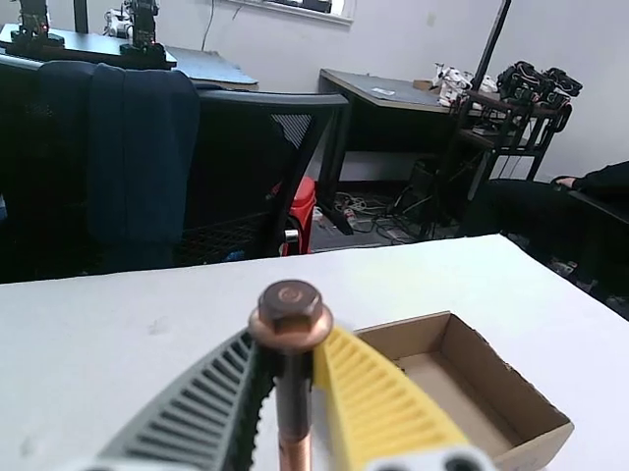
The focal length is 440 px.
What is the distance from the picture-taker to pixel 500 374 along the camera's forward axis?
0.402 m

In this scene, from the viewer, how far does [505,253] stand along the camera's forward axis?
69.1 centimetres

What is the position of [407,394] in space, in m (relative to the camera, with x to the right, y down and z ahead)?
(0.019, 0.032, 0.091)

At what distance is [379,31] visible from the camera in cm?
203.7

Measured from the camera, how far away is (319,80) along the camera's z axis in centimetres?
202.7

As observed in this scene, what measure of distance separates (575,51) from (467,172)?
715 mm

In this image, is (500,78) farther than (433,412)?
Yes

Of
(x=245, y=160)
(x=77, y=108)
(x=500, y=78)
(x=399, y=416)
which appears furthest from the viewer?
(x=500, y=78)

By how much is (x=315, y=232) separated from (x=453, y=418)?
63.79 inches

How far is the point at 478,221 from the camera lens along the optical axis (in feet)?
5.790

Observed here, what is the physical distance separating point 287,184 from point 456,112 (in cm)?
136.4

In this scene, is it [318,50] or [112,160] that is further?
[318,50]

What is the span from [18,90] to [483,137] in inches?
67.17

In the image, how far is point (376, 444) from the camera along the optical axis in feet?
0.262

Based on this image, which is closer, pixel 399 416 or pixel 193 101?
pixel 399 416

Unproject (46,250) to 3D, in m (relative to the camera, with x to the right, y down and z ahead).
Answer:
(-0.377, 0.020, 0.626)

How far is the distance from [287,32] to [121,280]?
5.484 feet

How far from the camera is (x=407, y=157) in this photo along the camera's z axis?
228.8 cm

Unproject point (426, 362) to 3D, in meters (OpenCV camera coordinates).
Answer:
(0.111, 0.126, 0.446)

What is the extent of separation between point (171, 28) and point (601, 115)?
1.849 metres

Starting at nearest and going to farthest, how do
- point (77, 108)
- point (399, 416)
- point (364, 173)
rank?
point (399, 416) → point (77, 108) → point (364, 173)

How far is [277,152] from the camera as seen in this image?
683 mm

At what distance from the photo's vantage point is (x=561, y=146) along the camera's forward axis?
2.126 metres
